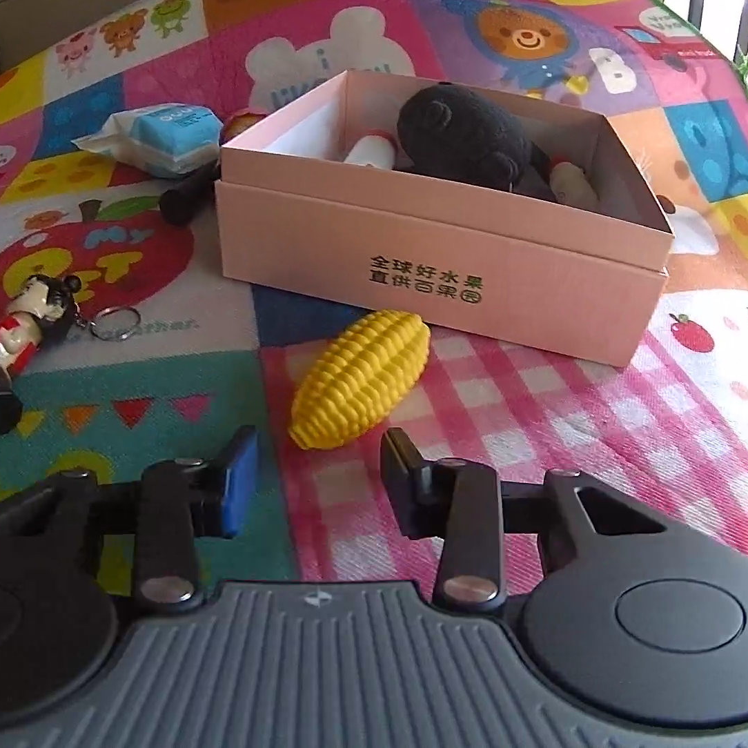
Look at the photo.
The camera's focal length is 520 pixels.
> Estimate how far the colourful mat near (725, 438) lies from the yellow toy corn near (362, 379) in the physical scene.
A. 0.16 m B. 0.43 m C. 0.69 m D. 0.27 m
A
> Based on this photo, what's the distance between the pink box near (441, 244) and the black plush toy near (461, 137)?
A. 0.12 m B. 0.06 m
A
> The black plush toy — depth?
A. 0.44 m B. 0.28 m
B
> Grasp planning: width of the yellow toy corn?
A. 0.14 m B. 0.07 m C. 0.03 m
C
